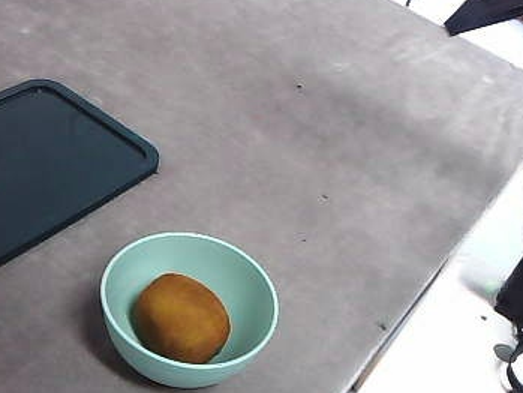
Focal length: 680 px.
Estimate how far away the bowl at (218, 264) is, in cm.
50.3
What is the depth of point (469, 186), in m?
0.745
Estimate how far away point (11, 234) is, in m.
0.528
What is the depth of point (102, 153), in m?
0.624
